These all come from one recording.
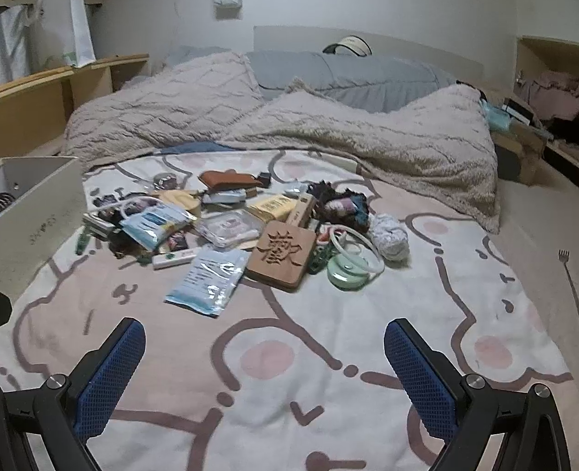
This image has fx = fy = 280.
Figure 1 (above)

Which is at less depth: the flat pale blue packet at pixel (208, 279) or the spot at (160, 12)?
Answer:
flat pale blue packet at pixel (208, 279)
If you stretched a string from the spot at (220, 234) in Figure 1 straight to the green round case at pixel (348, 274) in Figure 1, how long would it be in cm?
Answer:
16.6
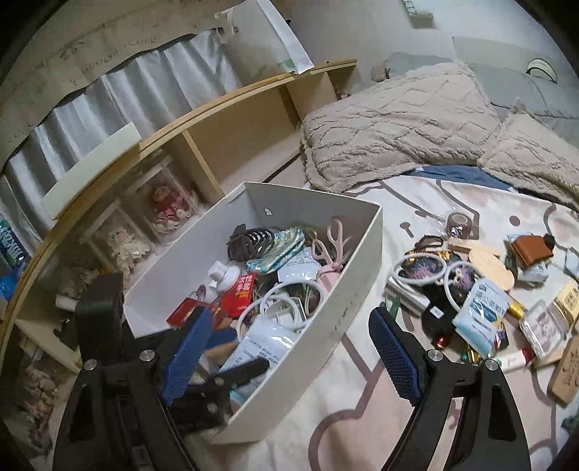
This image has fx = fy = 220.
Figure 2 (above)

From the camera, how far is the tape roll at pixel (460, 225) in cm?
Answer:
28.8
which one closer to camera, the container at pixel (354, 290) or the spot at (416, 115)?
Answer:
container at pixel (354, 290)
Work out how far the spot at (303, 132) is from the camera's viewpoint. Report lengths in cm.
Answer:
67.7
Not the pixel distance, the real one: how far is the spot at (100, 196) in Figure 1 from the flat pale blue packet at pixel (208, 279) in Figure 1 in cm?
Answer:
34.7
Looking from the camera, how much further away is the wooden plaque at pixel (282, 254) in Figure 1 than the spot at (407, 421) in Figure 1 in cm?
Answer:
15.0
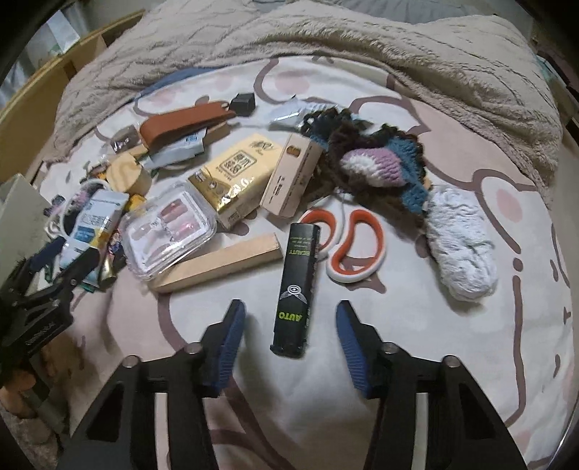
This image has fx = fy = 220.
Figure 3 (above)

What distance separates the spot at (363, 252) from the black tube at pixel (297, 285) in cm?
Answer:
5.0
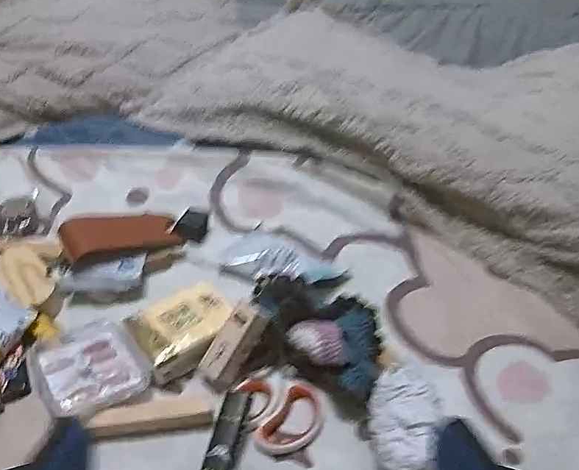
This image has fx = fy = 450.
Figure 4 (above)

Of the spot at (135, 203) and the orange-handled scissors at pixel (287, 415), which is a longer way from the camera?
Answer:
spot at (135, 203)
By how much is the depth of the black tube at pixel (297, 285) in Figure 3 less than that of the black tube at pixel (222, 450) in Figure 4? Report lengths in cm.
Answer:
11.8
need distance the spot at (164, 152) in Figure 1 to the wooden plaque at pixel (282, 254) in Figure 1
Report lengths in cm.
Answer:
52.5
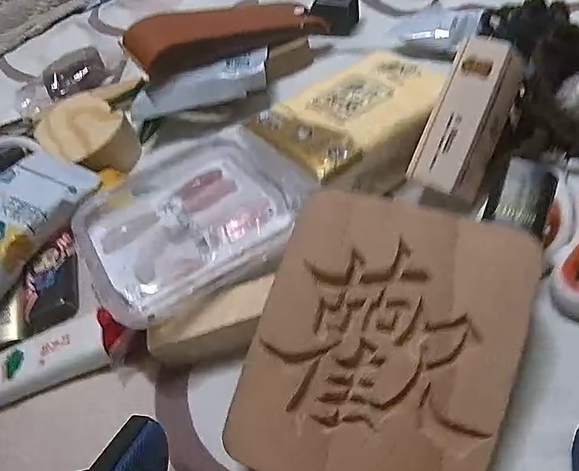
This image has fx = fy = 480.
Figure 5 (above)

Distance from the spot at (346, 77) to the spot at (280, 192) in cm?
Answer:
5.9
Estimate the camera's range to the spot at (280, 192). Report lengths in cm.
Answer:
16.0
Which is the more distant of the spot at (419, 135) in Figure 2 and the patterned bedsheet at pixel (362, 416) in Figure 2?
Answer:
spot at (419, 135) in Figure 2
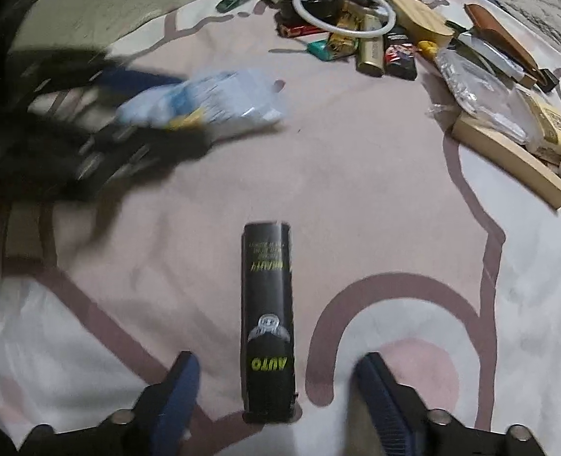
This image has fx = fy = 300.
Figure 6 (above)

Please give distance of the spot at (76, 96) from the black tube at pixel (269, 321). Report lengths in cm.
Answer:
22.4
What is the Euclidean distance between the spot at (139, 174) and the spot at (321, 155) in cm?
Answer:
10.1
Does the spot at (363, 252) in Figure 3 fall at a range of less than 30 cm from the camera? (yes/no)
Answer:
yes
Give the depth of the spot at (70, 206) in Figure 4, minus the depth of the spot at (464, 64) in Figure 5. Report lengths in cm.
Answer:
30.4
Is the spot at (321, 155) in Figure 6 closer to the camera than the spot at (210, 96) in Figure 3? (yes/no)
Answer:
yes
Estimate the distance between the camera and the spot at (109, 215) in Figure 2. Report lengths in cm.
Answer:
42.3
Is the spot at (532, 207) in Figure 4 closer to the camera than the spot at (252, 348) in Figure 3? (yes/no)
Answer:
no
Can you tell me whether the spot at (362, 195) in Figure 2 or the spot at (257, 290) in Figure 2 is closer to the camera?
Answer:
spot at (257, 290) in Figure 2
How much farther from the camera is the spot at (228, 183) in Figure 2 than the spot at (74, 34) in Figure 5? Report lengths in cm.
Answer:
34.9
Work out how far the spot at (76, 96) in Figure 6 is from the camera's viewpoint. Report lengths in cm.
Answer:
18.3
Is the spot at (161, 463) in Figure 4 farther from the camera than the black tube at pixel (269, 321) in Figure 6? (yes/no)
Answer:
yes
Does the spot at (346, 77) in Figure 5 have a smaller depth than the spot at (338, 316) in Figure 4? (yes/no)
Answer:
yes
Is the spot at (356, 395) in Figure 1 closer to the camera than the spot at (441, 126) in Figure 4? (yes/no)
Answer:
yes
